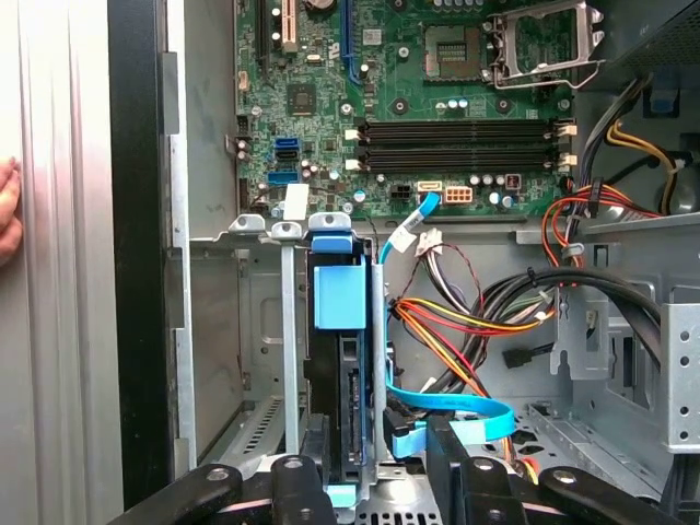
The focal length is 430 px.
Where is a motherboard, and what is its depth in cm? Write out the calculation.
Pixel: (370, 103)
Opposite edges: (236, 109), (571, 109)
Apparent size = 571 − 236 = 335 px
Physical size ≈ 24.3 cm
Depth = focal length × physical size ÷ apparent size = 430 × 24.3 ÷ 335 = 31.2 cm
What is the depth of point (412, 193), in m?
0.311
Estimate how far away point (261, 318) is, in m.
0.335
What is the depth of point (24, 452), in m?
0.348
